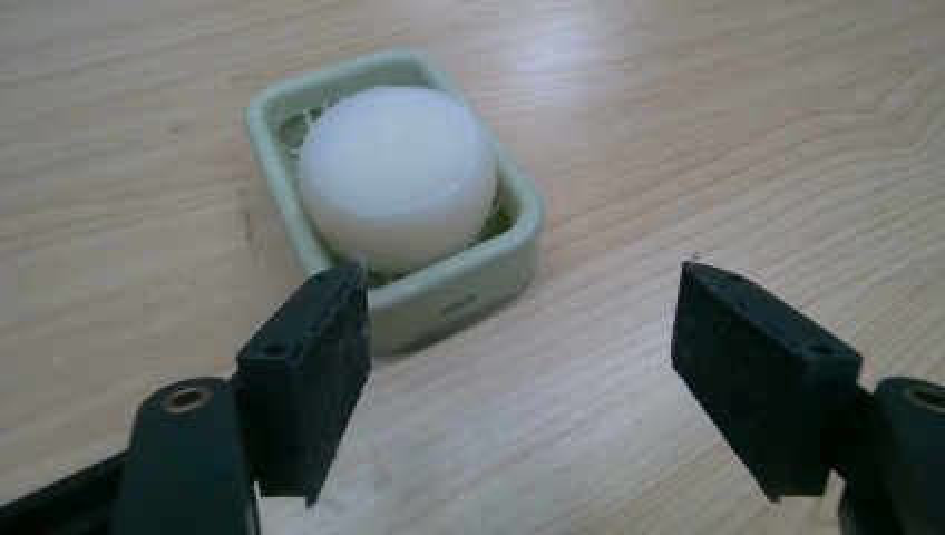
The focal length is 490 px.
The round white soap bar is approximately 63 mm in width.
The straight-line distance between the round white soap bar at (397, 159) and the green soap dish at (422, 302) is 46 mm.
From the lens, the round white soap bar is about 151 mm away.
